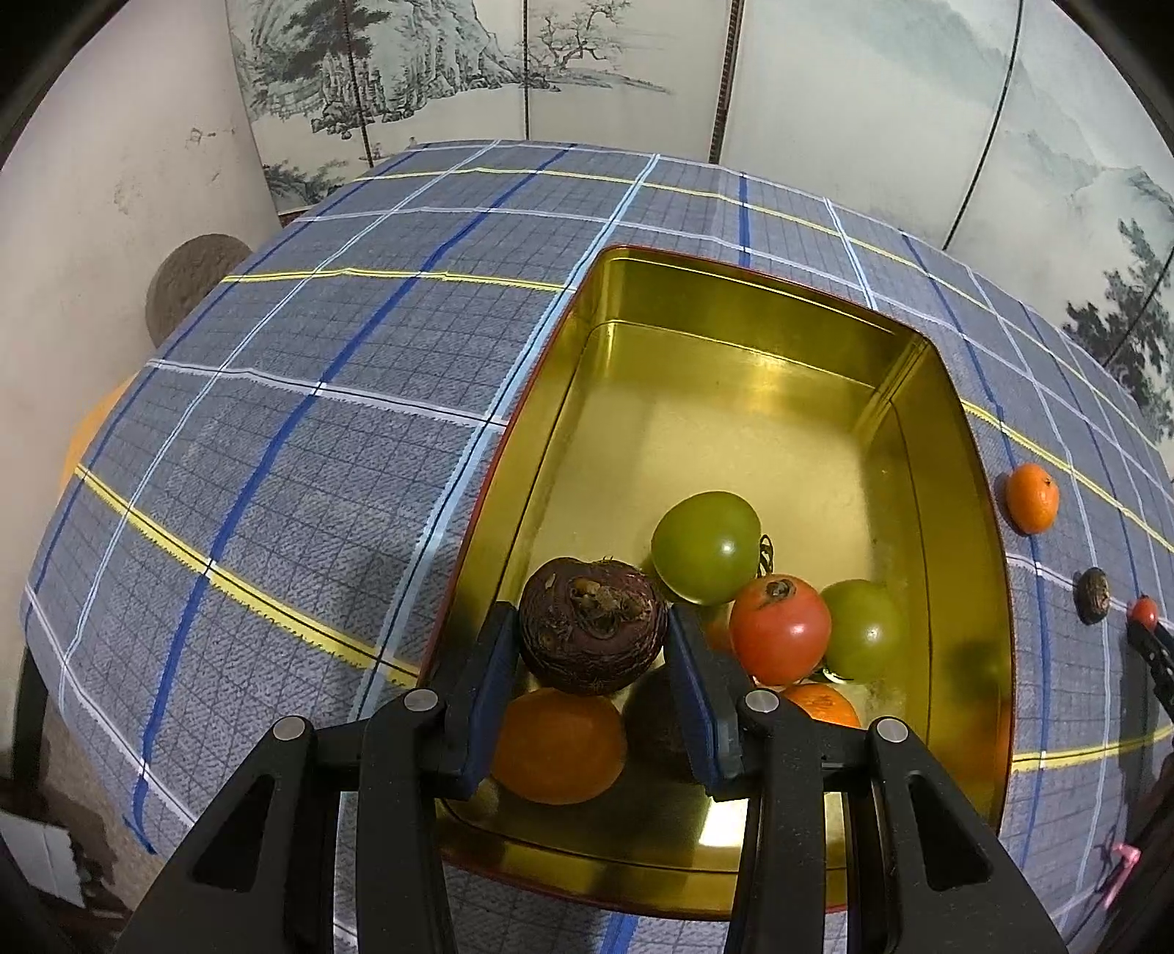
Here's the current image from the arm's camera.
Question: To wedge a folded napkin into the gap between the dark wrinkled fruit @ x=593, y=621 and the red tomato @ x=780, y=624, which side of the dark wrinkled fruit @ x=593, y=621 should it go against, from the camera's view: right or left?
Answer: right

Question: To widen the gap between the dark wrinkled fruit @ x=593, y=621 and the red tomato @ x=780, y=624 by nudging only the red tomato @ x=780, y=624, which side of the red tomato @ x=780, y=624 do you touch, right or left, in the camera's view?
Answer: left

